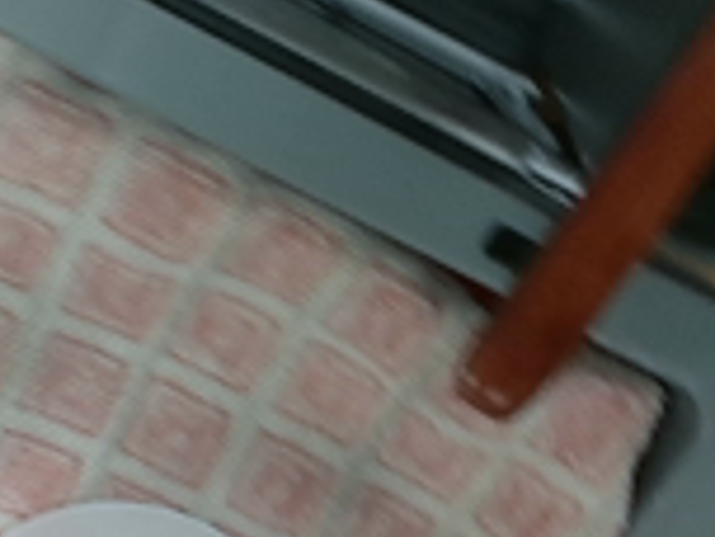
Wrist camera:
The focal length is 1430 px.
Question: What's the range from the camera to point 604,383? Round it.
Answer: 0.26 m

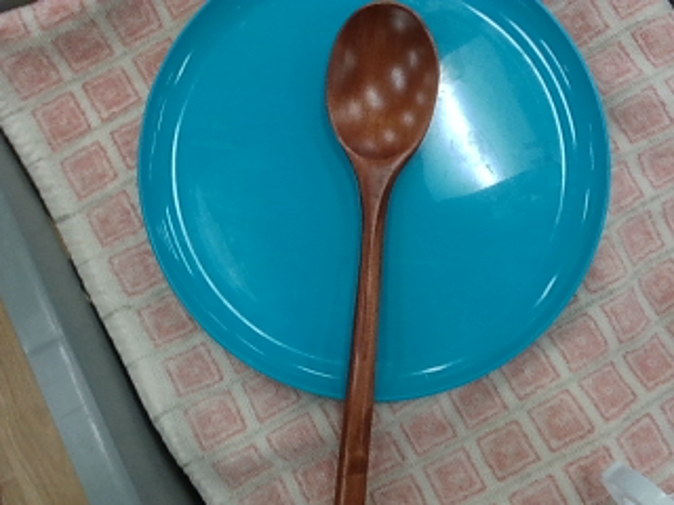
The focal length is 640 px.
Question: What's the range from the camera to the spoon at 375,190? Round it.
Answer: 0.24 m

